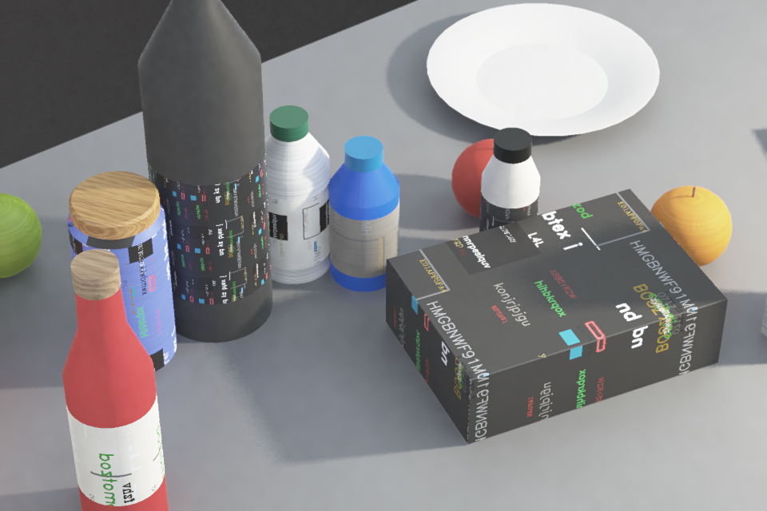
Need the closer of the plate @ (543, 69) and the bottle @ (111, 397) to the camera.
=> The bottle.
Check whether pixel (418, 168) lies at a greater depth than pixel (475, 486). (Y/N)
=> Y.
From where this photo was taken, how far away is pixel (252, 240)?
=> 1.45 metres.
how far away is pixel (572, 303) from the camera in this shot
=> 1.43 metres.
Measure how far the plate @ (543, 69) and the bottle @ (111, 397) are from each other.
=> 0.67 metres.
